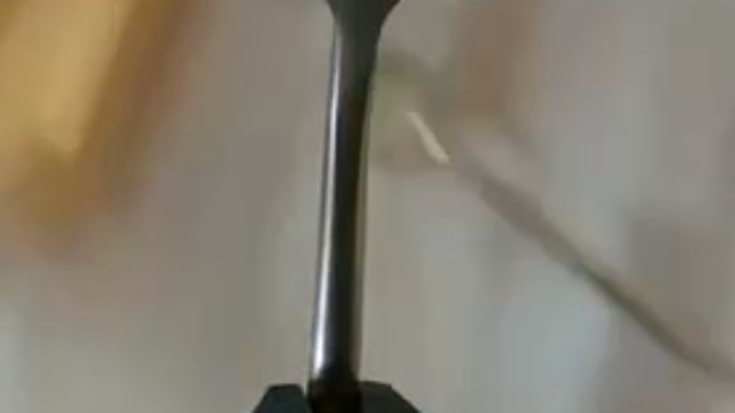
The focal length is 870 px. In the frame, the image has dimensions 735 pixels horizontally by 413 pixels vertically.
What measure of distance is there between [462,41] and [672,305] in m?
0.124

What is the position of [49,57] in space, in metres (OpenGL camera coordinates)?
(-0.132, 0.062, -0.351)

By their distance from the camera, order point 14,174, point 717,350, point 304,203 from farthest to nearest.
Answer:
point 304,203, point 717,350, point 14,174

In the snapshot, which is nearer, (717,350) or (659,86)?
(717,350)

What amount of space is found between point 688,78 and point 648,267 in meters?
0.074

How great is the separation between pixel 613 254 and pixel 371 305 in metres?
0.084

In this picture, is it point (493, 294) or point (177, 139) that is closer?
point (493, 294)

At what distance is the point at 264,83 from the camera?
343mm

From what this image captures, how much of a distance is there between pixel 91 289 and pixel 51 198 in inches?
1.47

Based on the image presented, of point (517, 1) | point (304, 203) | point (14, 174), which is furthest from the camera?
point (517, 1)

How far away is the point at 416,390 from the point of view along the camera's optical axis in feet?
0.959

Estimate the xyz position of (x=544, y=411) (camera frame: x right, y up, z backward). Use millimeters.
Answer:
(57, -67, -288)

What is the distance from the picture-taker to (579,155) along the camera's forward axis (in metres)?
0.323

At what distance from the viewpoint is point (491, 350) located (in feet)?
0.973

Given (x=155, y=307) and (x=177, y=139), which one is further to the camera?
(x=177, y=139)

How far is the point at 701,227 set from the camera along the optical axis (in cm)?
30.9

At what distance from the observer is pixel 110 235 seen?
322 mm

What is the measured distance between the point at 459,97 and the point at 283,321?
0.107 meters

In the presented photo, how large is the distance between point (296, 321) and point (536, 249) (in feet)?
0.285

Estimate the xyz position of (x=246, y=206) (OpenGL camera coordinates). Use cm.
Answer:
(-4.6, 0.0, -32.3)

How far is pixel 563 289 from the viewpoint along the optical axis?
304 millimetres

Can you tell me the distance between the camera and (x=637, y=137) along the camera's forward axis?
32.4 centimetres

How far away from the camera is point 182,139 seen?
336mm
